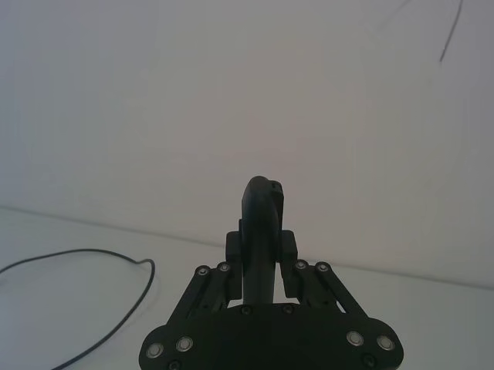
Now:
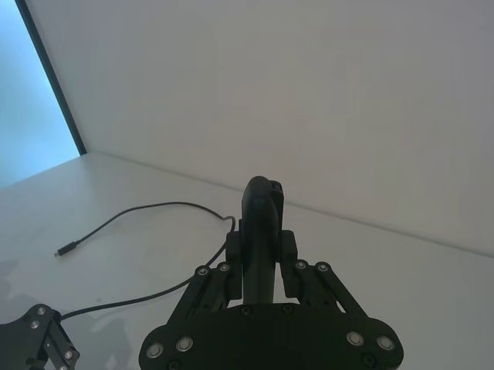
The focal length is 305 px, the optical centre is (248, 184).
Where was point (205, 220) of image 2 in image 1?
[119, 265]
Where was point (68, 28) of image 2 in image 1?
out of view
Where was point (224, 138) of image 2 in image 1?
[139, 179]
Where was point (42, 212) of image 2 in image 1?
out of view
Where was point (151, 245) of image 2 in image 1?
[51, 299]
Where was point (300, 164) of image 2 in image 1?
[218, 202]
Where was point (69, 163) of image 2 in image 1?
out of view
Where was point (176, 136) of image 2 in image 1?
[85, 179]
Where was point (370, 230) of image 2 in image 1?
hidden
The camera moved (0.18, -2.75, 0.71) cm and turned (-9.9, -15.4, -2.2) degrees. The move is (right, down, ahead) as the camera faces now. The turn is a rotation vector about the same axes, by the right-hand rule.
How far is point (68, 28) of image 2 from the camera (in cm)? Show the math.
Match in image 1: out of view, so can't triangulate
Depth by eye ≈ 73.7 cm
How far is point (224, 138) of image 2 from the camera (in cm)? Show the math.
Match in image 1: (139, 179)
Lens distortion: small
Without the rotation = (139, 179) rotated by (9.9, 15.4, 2.2) degrees = (226, 125)
Disparity in y = 125 − 138 = -13 px
Pixels from centre = 125 − 184 = -59 px
Depth = (focal length × move down − pixels from centre × move ahead) / disparity = (305 × (-2.75) − (-59) × 0.71) / (-13) = (-838.75 − (-41.89)) / (-13) = -796.86 / (-13) = 61.3 cm
